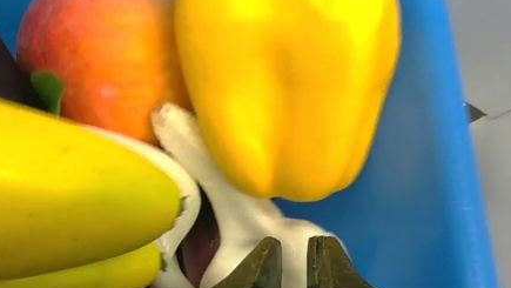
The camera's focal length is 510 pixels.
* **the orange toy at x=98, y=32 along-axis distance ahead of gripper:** 5.3 centimetres
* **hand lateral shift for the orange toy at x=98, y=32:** left by 5.9 centimetres
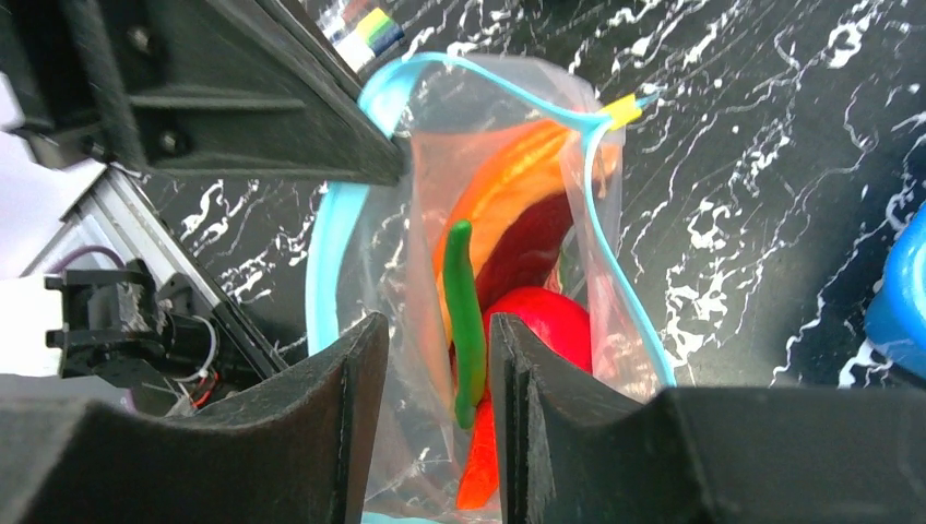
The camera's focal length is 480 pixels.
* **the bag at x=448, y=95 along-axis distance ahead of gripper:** 6.4 centimetres
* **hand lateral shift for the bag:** right by 0.4 centimetres
